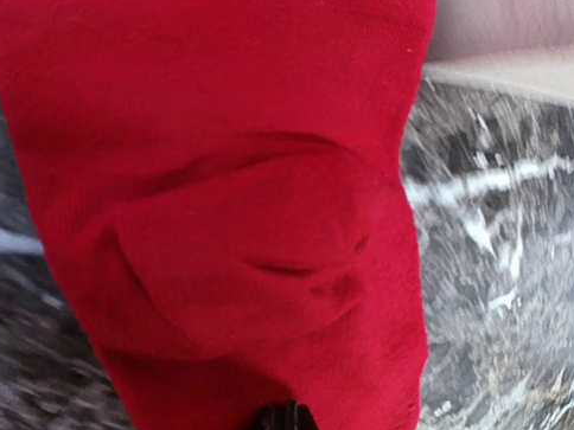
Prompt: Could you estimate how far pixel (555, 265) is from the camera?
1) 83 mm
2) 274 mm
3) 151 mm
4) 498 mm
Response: 3) 151 mm

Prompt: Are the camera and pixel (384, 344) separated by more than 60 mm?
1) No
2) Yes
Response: 2) Yes

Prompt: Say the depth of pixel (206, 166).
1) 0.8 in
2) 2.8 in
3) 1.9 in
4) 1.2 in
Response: 2) 2.8 in

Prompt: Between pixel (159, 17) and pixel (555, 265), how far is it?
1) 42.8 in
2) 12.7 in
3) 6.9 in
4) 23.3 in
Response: 3) 6.9 in

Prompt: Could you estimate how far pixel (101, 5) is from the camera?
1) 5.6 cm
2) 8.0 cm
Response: 1) 5.6 cm

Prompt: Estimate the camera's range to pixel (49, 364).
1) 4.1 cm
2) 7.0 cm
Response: 2) 7.0 cm

